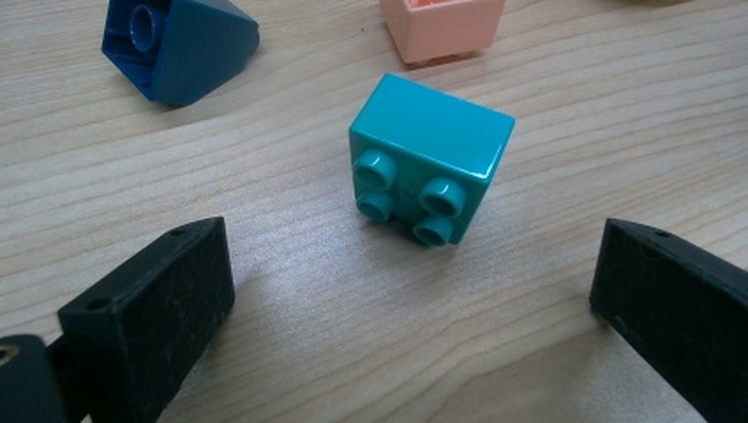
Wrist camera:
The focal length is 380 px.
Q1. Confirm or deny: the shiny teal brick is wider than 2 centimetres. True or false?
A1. True.

